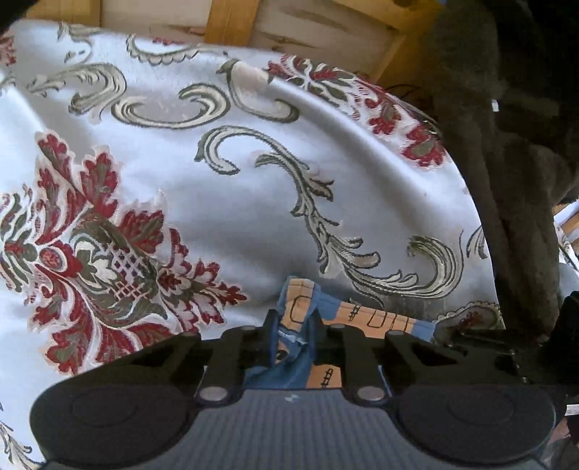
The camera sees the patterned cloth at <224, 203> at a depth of 0.131m.
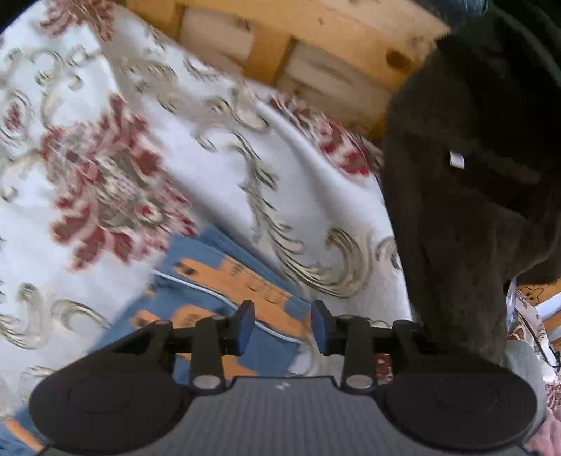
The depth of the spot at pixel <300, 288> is 0.217m.
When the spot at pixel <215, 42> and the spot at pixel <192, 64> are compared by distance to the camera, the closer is the spot at pixel <192, 64>.
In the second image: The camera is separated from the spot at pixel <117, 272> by 0.176m.
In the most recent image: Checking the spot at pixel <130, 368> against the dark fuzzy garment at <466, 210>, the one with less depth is the spot at pixel <130, 368>.
